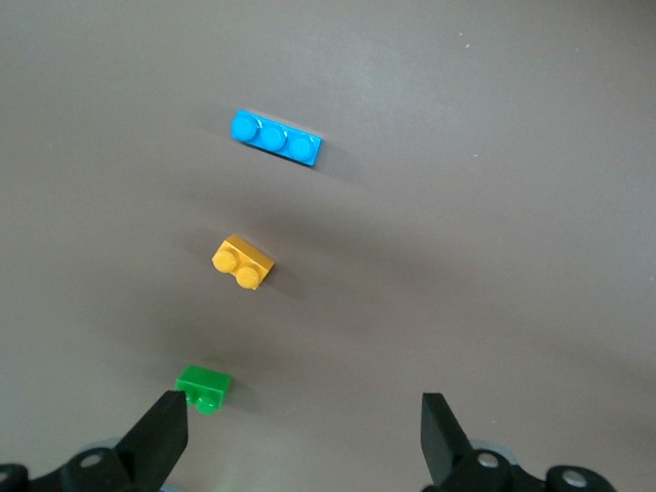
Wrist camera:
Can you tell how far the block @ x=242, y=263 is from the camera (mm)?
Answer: about 463 millimeters
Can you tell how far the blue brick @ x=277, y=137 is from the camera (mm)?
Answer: about 410 millimeters
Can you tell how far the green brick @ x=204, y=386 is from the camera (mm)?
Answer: about 518 millimeters
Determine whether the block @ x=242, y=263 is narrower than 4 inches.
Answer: yes
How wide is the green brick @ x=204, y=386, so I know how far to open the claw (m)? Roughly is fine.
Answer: about 0.06 meters
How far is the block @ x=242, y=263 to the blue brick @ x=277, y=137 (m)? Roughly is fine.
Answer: about 0.15 meters
